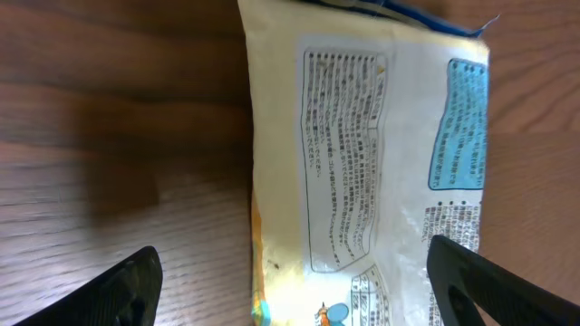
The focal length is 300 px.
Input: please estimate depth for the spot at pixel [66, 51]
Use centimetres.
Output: 10.4 cm
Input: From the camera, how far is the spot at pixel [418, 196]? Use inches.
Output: 5.8 in
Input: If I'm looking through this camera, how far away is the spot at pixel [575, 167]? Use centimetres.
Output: 28.4 cm
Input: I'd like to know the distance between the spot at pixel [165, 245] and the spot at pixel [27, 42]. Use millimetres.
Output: 88 mm
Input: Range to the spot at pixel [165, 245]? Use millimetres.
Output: 124 mm
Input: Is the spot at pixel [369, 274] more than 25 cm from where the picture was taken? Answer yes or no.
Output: No
